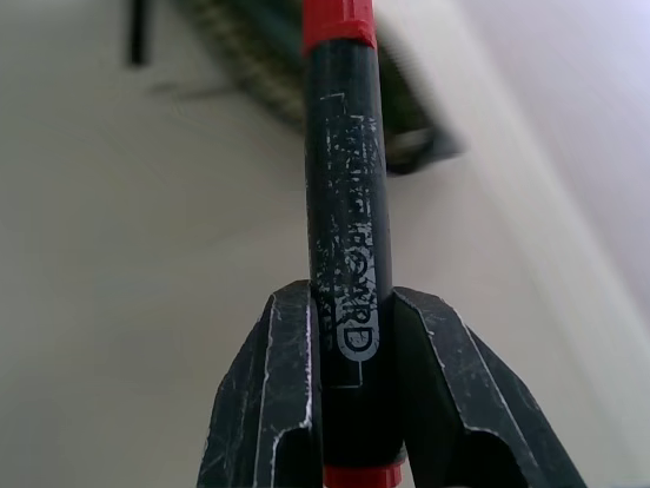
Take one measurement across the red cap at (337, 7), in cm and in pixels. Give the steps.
Physical size ≈ 1.6 cm
Edge pixels: (302, 10), (372, 6)
Size in pixels = √((372 - 302)² + (10 - 6)²) = 70 px
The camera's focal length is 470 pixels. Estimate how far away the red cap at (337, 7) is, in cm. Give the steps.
Distance from the camera = focal length · physical size / size in pixels = 470 · 1.6 / 70 = 10.7 cm
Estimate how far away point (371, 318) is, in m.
0.085
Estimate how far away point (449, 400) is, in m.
0.062
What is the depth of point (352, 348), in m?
0.084
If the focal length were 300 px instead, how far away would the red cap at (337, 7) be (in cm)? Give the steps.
Distance from the camera = focal length · physical size / size in pixels = 300 · 1.6 / 70 = 6.9 cm
